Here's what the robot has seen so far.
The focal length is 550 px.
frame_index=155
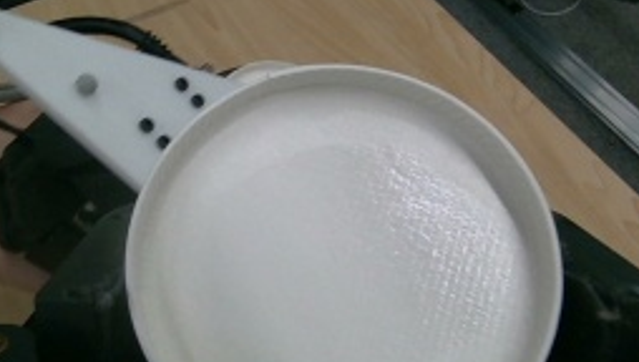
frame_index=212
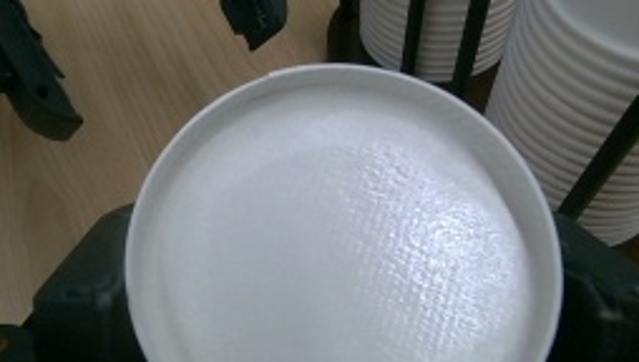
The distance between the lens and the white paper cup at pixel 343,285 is 74 mm.
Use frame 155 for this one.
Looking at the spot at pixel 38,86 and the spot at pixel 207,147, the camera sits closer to the spot at pixel 207,147.
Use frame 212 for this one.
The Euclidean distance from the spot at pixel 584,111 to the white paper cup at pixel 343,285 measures 122 mm.
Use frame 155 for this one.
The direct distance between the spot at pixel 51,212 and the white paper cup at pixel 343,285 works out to 148 mm.
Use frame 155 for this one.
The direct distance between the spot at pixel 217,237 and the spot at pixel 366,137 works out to 26 mm.
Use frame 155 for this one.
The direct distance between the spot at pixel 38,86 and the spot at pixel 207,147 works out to 105 mm.
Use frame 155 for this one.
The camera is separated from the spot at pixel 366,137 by 82 mm.
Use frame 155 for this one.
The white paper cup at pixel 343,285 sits 74 mm from the camera.
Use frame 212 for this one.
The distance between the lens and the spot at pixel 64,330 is 66 mm.
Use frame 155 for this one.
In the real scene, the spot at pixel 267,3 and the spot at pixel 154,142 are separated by 389 mm, point to point.
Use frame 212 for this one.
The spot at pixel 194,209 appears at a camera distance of 77 mm.
